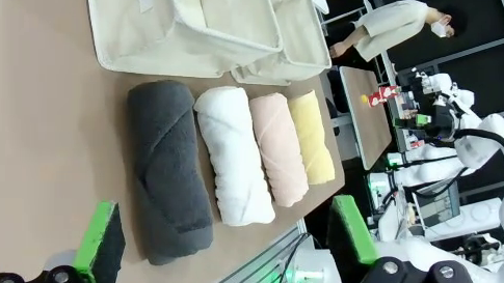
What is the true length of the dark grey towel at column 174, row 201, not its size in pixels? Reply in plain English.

Along its longest axis, the dark grey towel at column 174, row 201 measures 204 mm.

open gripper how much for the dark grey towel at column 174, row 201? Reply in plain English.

The true width of the dark grey towel at column 174, row 201 is 73 mm.

